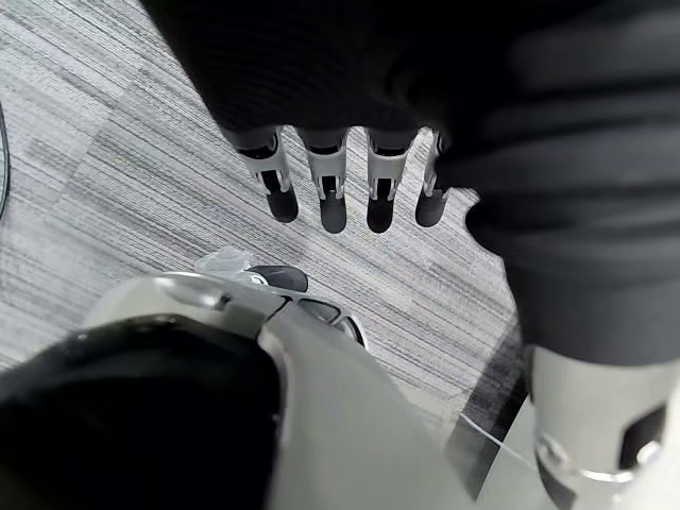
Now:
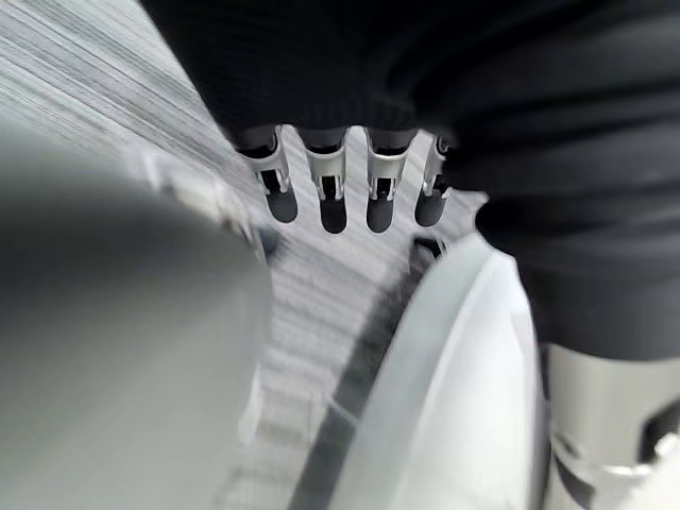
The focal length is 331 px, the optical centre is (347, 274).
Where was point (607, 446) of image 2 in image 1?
on the gripper
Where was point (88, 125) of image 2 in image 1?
hidden
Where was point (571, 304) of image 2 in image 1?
on the gripper
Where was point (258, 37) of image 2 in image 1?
on the gripper
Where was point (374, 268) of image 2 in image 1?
hidden
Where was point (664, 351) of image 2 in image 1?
on the gripper
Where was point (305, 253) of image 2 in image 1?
[468, 323]
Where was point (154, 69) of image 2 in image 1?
hidden
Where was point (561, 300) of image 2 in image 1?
on the gripper
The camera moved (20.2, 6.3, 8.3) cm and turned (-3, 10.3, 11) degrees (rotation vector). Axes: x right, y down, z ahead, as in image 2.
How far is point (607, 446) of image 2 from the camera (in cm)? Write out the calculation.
Same point in image 1: it moves with the camera, so can't triangulate
Depth ~ 8.0 cm
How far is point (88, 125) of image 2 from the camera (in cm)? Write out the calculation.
Same point in image 1: hidden, so can't triangulate
Depth ~ 45.1 cm
